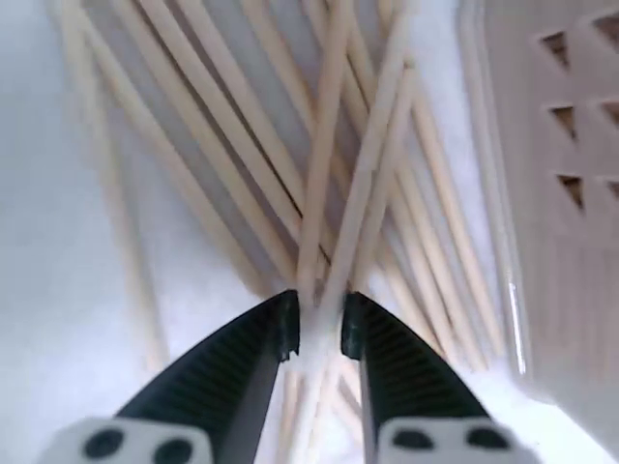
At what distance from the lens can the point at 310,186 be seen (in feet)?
0.42

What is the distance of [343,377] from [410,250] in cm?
4.6

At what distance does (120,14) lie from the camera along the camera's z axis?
11.3 centimetres

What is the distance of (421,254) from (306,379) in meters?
0.05

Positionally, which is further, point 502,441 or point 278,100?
point 278,100

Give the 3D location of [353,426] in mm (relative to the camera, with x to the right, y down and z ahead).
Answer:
(12, 67, 150)

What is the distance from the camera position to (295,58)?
122 mm

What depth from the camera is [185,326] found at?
135 millimetres

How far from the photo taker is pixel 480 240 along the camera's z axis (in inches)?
5.60

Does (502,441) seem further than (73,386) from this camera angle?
No

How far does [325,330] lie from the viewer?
0.14 metres

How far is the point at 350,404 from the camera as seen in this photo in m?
0.15

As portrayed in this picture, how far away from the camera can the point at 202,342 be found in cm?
10.4

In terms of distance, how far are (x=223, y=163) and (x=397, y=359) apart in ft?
0.23

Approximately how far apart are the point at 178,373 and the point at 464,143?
102 millimetres

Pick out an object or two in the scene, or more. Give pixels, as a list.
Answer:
- basket [566,193]

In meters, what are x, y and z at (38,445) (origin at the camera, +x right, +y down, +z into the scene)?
(-0.089, 0.067, 0.137)
